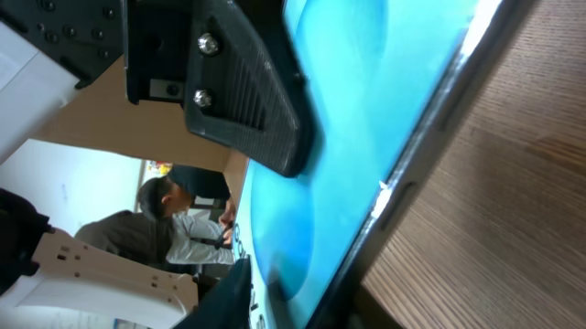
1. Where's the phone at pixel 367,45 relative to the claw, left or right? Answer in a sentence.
Aligning the TCP with the phone at pixel 367,45 requires a shift to the right.
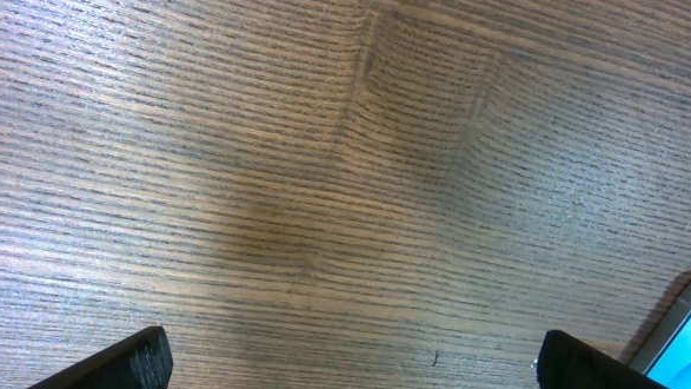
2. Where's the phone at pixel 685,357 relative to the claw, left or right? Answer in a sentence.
Aligning the TCP with the phone at pixel 685,357 requires a shift to the right.
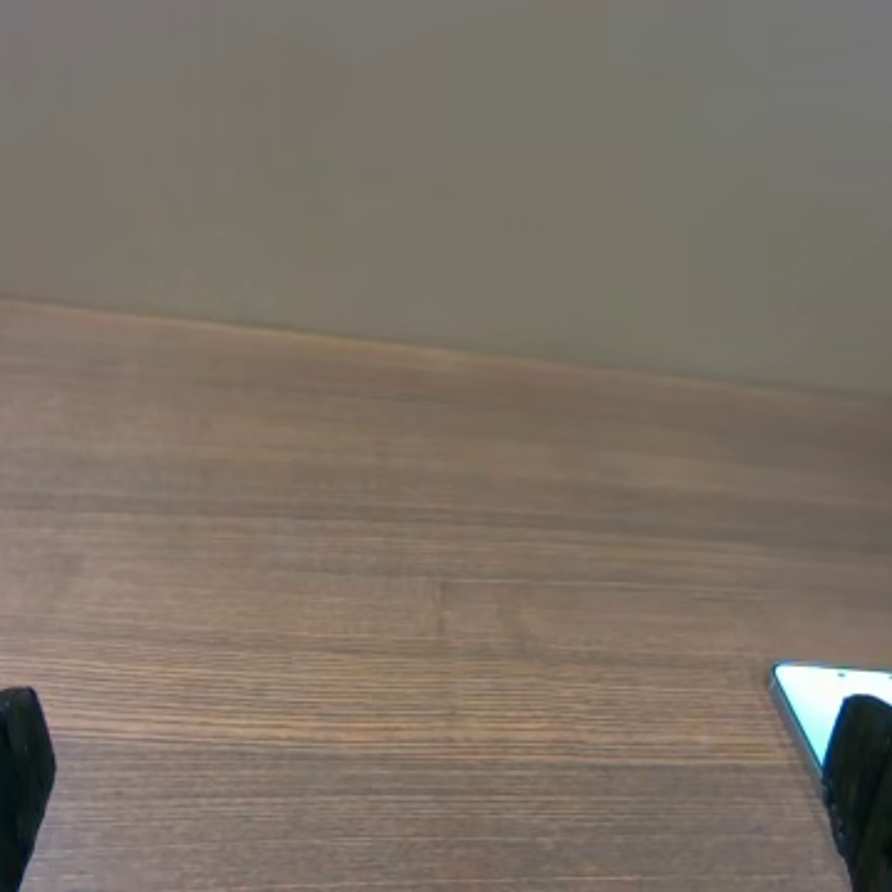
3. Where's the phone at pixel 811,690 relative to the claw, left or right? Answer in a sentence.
Aligning the TCP with the phone at pixel 811,690 requires a shift to the right.
